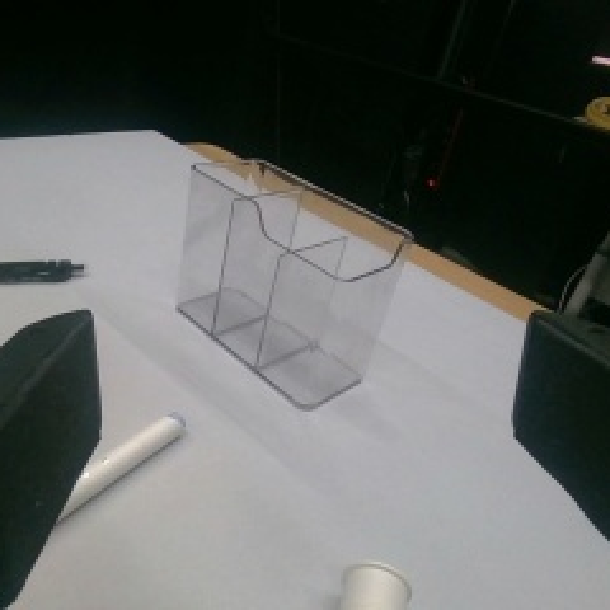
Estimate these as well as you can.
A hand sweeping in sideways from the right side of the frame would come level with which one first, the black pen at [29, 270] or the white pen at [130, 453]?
the white pen
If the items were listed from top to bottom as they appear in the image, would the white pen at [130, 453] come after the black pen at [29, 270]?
yes
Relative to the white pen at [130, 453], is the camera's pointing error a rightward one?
yes
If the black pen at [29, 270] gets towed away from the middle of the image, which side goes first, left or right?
left
